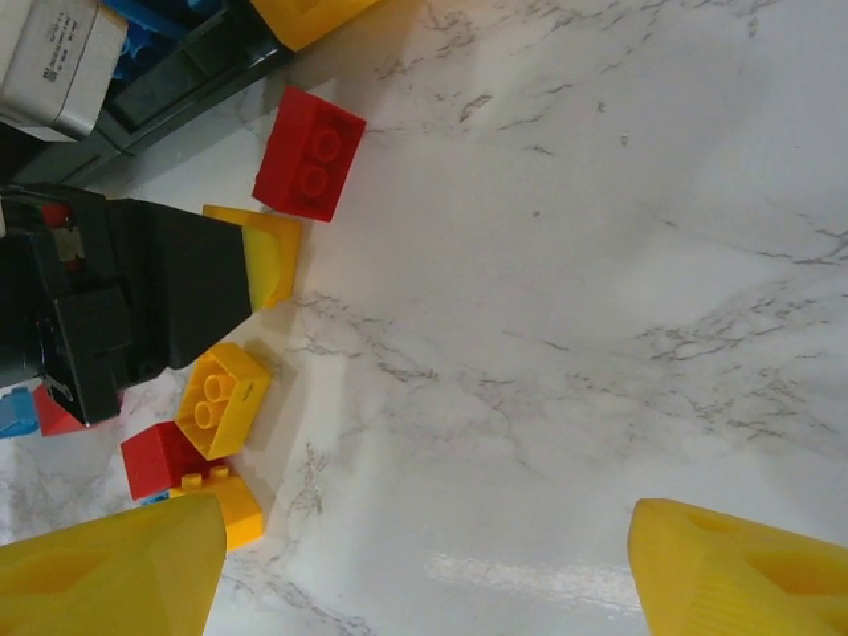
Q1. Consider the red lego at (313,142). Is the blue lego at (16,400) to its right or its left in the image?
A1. Left.

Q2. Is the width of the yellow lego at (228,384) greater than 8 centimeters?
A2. No.

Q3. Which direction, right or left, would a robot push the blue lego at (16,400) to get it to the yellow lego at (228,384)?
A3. Right.

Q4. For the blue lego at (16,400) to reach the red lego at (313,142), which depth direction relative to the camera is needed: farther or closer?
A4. Closer.

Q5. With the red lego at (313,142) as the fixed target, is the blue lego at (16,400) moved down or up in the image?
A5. Up.

